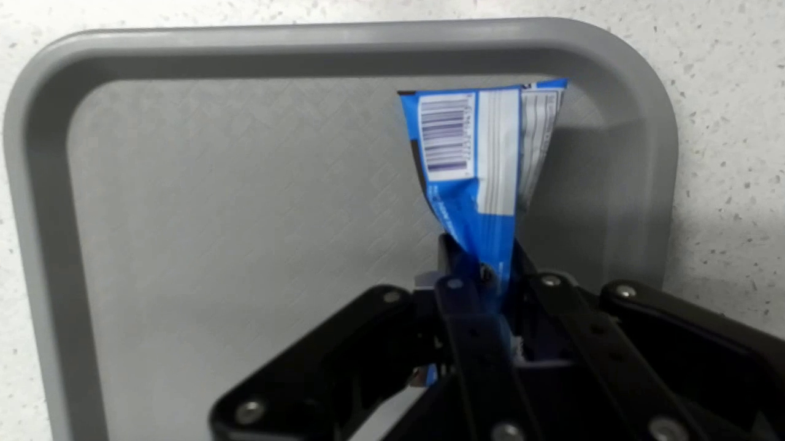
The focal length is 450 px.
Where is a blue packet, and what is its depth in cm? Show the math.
Position in the image: (481, 129)
Edge pixels: (483, 89), (500, 306)
Span in the image = √((500 - 483)² + (306 - 89)²) = 218 px
Physical span ≈ 6.8 cm
Distance from the camera = focal length · physical span / span in the image = 450 · 6.8 / 218 = 14.0 cm
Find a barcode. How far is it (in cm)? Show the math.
Position in the image: (445, 109)
Edge pixels: (447, 94), (449, 179)
Span in the image = √((449 - 447)² + (179 - 94)²) = 85 px
Physical span ≈ 2.6 cm
Distance from the camera = focal length · physical span / span in the image = 450 · 2.6 / 85 = 13.8 cm
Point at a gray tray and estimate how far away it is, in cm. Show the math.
Position in the image: (219, 204)
Edge pixels: (20, 239), (669, 220)
Span in the image = √((669 - 20)² + (239 - 220)²) = 649 px
Physical span ≈ 30.5 cm
Distance from the camera = focal length · physical span / span in the image = 450 · 30.5 / 649 = 21.1 cm
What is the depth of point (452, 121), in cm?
14.0
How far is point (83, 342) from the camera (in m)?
0.244
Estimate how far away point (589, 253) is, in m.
0.209
